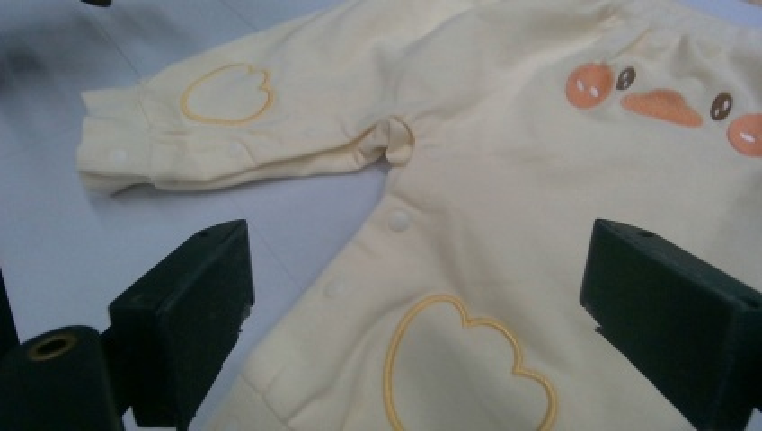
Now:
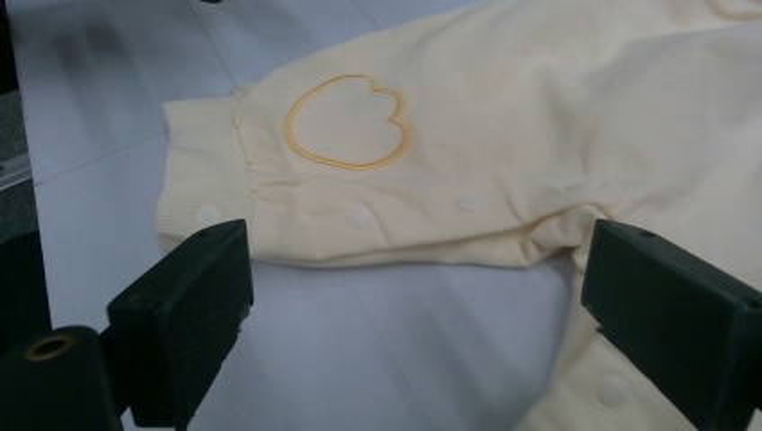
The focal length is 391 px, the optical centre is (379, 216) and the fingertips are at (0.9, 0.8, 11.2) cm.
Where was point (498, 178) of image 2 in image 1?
[336, 114]
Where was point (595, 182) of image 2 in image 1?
[399, 104]
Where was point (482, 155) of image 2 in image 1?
[326, 102]
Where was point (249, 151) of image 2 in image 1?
[150, 116]
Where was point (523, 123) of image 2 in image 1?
[359, 79]
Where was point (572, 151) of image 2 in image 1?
[388, 90]
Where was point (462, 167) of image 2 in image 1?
[311, 111]
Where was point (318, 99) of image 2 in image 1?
[207, 82]
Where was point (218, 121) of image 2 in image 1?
[126, 100]
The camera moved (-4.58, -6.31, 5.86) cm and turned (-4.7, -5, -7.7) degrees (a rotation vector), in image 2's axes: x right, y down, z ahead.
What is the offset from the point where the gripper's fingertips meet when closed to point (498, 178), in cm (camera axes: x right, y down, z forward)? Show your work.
Match in image 1: (336, 114)
Lens distortion: small
Corrected for the turn = (336, 114) rotated by (4.7, 5, 7.7) degrees = (386, 77)
Parallax in x = 386 - 498 = -112 px
Pixels from centre = 386 - 379 = 7 px
Depth = (focal length * move right - pixels from centre * move ahead) / parallax = (391 * (-4.58) - 7 * 5.86) / (-112) = (-1790.78 - 41.02) / (-112) = -1831.8 / (-112) = 16.4 cm
Right of the camera = (x - centre x) * depth / focal length = (498 - 379) * 16.4 / 391 = 5.0 cm
Down from the camera = (y - centre y) * depth / focal length = (178 - 216) * 16.4 / 391 = -1.6 cm
Offset = (right, down, depth) - fingertips = (5.0, -1.6, 16.4) - (0.9, 0.8, 11.2) = (4.1, -2.4, 5.2) cm
Would the fingertips close on that exact spot? no
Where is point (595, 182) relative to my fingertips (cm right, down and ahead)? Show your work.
Match in image 1: (399, 104)
Lens distortion: small
Corrected for the turn = (399, 104) rotated by (4.7, 5, 7.7) degrees = (452, 73)
Parallax in x = 452 - 595 = -143 px
Pixels from centre = 452 - 379 = 73 px
Depth = (focal length * move right - pixels from centre * move ahead) / parallax = (391 * (-4.58) - 73 * 5.86) / (-143) = (-1790.78 - 427.78) / (-143) = -2218.56 / (-143) = 15.5 cm
Right of the camera = (x - centre x) * depth / focal length = (595 - 379) * 15.5 / 391 = 8.6 cm
Down from the camera = (y - centre y) * depth / focal length = (182 - 216) * 15.5 / 391 = -1.3 cm
Offset = (right, down, depth) - fingertips = (8.6, -1.3, 15.5) - (0.9, 0.8, 11.2) = (7.7, -2.1, 4.3) cm
Would the fingertips close on that exact spot? no
